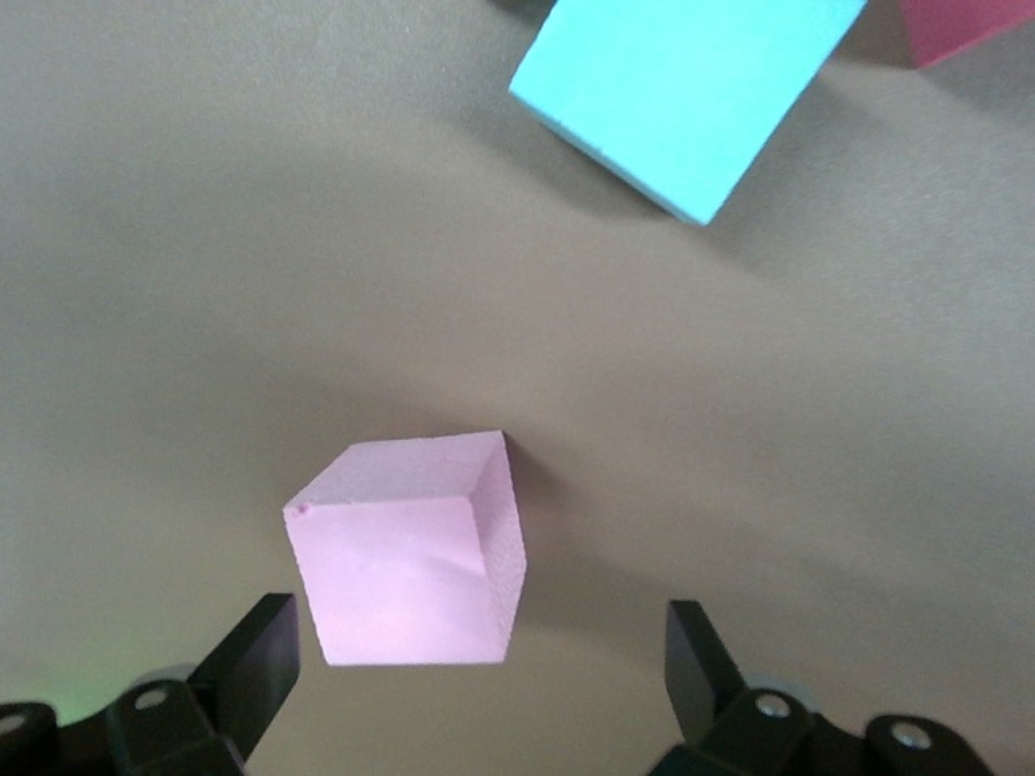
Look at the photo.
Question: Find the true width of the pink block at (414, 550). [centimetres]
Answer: 8.1

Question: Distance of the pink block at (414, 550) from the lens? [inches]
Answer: 7.7

